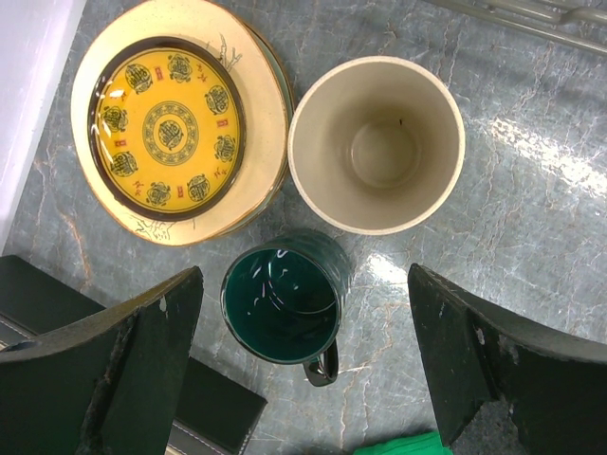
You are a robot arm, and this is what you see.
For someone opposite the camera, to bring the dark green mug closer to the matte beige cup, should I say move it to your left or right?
left
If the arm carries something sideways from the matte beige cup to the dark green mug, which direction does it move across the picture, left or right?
left
